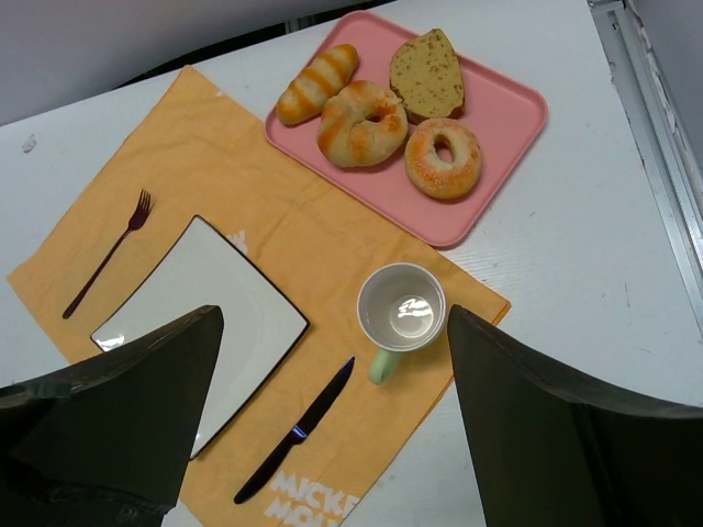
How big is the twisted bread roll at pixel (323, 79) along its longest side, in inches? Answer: Maybe 5.2 inches.
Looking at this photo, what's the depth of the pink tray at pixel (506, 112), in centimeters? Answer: Roughly 50.7 centimeters from the viewpoint.
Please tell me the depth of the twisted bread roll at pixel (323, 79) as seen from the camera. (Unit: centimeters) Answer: About 53.5 centimeters from the camera.
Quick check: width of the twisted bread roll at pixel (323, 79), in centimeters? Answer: About 4.9 centimeters across.
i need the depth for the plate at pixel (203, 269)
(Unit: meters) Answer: The camera is 0.548 meters from the plate at pixel (203, 269).
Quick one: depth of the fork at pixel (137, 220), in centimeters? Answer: Depth: 59.9 centimeters.
